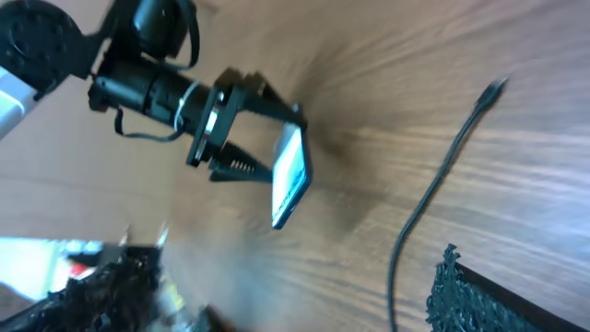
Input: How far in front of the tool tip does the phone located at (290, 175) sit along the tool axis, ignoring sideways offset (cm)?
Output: 18 cm
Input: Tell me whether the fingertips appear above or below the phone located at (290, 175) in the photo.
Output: below
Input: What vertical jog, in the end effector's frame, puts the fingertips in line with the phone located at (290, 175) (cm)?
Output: down by 6 cm
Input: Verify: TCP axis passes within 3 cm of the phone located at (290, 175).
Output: no
